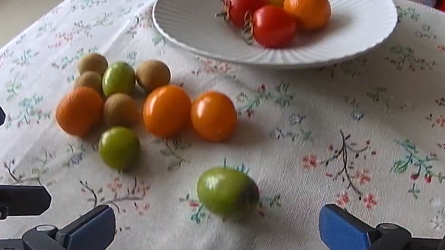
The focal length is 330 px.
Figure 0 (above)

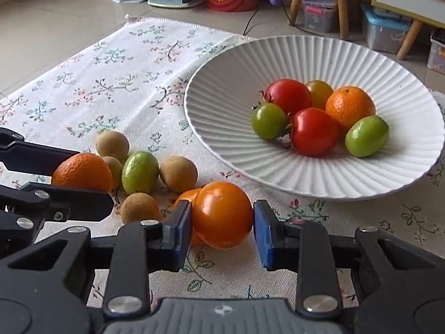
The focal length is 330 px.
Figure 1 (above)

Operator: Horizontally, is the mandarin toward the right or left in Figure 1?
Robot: right
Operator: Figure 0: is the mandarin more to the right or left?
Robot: left
